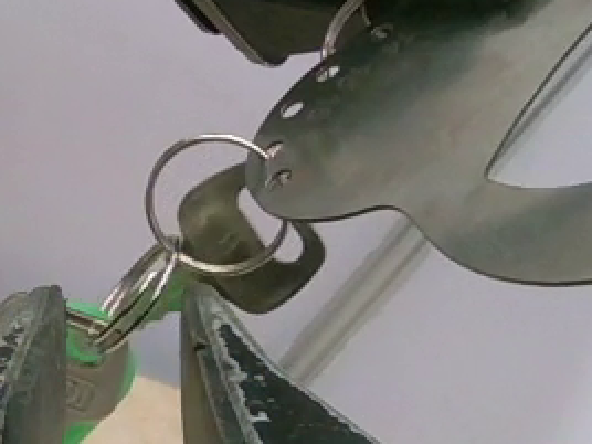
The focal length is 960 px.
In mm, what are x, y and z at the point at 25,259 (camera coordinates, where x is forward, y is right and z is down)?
(847, -248, 34)

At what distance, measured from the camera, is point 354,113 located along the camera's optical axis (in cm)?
14.4

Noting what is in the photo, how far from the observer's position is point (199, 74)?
2.656 feet

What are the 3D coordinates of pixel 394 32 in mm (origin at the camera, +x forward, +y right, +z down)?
(153, 15, -30)

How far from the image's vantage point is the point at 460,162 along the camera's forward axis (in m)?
0.122

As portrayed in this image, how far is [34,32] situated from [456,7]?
639mm

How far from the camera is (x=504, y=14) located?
0.140 metres

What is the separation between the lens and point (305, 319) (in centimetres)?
103.5

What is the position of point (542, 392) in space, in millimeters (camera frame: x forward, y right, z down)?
(856, 203, 143)

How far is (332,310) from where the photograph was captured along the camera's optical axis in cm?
103.1

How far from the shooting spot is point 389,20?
0.510ft

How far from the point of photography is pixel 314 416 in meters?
0.098

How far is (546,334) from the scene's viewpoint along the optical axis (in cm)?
87.4

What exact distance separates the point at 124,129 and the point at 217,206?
2.187 ft

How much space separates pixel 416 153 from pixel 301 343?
0.927 metres

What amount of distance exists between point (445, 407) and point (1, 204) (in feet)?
1.461
